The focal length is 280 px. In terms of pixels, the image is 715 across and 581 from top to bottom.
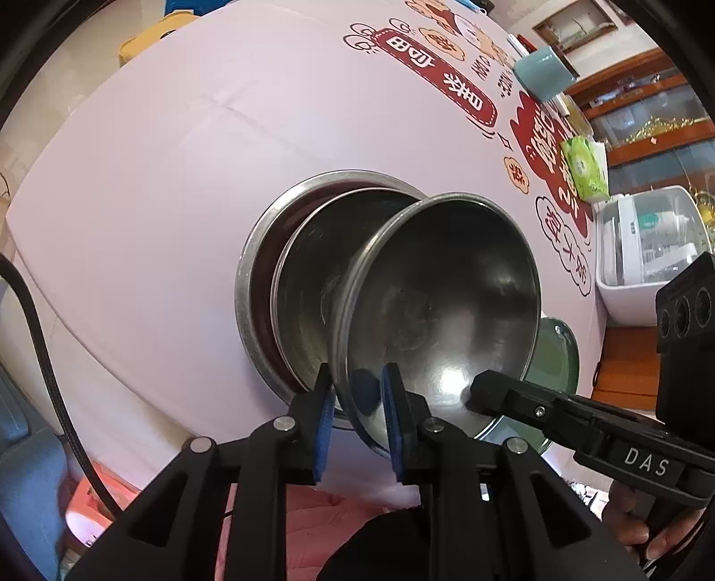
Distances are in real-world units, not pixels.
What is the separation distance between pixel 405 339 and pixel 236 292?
91mm

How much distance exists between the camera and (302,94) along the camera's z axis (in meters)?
0.191

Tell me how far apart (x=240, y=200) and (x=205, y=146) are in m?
0.058

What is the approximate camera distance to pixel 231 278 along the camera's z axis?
0.166 m

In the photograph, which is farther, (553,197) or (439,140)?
(553,197)

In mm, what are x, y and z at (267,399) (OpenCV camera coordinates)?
(-59, 65, 169)

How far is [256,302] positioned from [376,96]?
23.8 cm

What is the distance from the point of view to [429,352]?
148mm

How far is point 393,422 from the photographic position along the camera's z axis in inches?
3.23

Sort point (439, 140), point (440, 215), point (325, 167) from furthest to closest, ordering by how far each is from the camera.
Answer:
point (439, 140) → point (325, 167) → point (440, 215)

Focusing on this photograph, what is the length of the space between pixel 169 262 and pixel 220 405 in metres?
0.101

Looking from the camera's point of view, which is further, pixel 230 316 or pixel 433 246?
pixel 230 316

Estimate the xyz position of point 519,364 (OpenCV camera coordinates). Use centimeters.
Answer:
(9.8, 3.7, 14.0)

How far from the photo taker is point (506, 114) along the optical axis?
309mm

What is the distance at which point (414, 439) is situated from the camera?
7.2cm

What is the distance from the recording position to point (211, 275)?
0.161 m

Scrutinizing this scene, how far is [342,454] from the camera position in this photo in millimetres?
187

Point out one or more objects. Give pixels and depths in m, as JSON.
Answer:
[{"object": "shiny round stainless-steel bowl", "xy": [438, 304], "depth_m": 0.148}, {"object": "wide steel plate", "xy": [250, 267], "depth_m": 0.125}]
